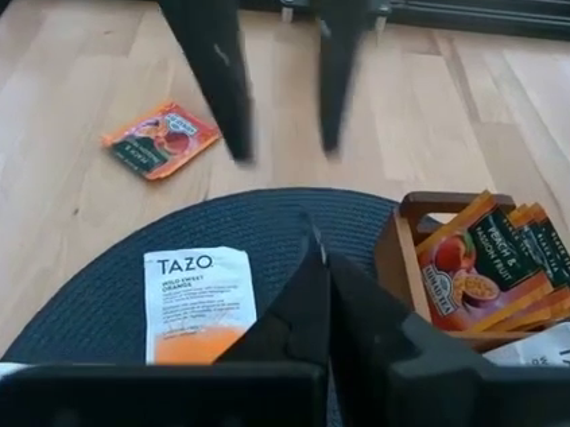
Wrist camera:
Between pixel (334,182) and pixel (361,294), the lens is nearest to pixel (361,294).
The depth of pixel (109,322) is 26cm.
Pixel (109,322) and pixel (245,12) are 38cm apart.
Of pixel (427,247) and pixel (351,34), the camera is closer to pixel (351,34).
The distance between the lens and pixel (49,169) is 33cm.
